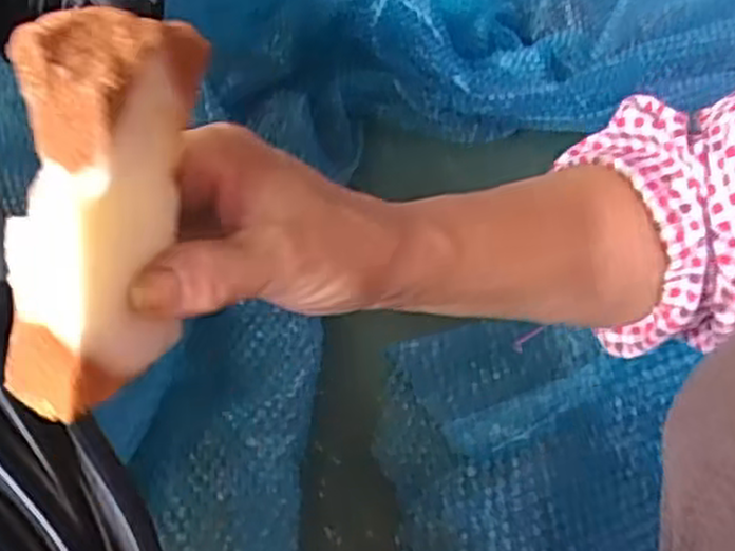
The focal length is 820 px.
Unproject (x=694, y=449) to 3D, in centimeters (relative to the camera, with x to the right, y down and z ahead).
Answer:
(10.9, 5.8, 30.2)

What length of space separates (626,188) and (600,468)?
362 millimetres

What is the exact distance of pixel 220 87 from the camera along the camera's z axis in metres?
0.95

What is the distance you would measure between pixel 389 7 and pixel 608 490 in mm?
707

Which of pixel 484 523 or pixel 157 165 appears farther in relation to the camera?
pixel 484 523

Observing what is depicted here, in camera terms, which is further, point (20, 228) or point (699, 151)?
point (699, 151)

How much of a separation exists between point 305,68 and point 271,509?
648 mm

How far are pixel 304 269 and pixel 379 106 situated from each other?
0.86 metres

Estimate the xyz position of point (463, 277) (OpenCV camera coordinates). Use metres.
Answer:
(0.035, 0.000, 0.320)

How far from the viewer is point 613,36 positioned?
1.26 m

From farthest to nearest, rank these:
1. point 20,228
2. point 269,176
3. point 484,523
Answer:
point 484,523 → point 269,176 → point 20,228

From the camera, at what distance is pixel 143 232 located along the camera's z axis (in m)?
0.23

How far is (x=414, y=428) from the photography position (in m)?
0.72

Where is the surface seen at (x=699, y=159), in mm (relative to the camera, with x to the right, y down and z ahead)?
(132, -47, 356)

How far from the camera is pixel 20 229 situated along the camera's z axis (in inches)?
8.22

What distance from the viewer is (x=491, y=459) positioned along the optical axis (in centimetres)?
66.5

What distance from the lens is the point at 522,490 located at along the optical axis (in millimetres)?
643

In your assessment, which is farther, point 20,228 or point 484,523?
point 484,523

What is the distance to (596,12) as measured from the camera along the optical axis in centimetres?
132.3

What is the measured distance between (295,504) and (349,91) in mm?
637

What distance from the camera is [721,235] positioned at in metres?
0.35

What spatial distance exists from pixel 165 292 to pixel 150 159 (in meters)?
0.04

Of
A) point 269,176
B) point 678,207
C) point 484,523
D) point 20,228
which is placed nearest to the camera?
point 20,228
